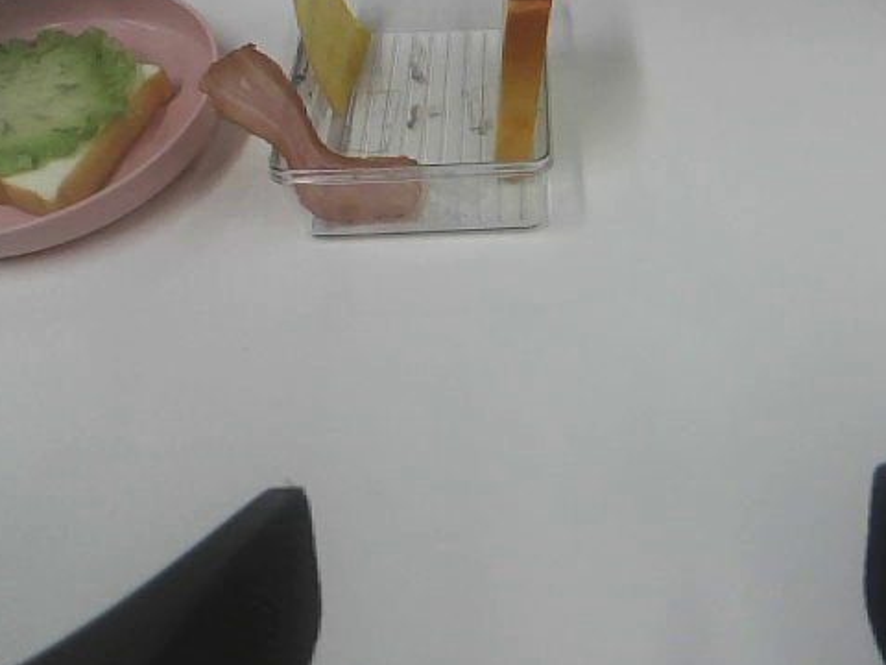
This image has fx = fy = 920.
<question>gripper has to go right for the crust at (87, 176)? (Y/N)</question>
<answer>N</answer>
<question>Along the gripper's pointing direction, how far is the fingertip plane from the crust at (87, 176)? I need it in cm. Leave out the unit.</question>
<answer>36</answer>
